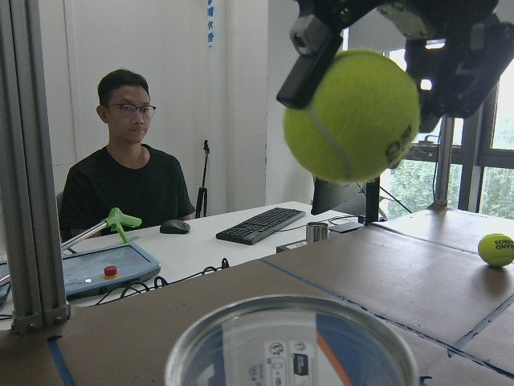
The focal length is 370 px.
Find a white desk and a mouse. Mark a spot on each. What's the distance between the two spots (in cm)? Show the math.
White desk: pixel (241, 250), depth ~ 113.2 cm
Mouse: pixel (175, 227), depth ~ 129.2 cm
Gap across the image ~ 24.1 cm
Depth gap = 129.2 - 113.2 = 16.0 cm
Total distance = sqrt(gap across the image**2 + depth gap**2) = sqrt(24.1**2 + 16.0**2) = 28.9 cm
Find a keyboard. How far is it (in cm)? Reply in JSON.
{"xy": [260, 225], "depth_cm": 133.8}
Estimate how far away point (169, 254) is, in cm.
108.7
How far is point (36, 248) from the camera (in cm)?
49.0
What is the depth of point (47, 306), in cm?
50.8
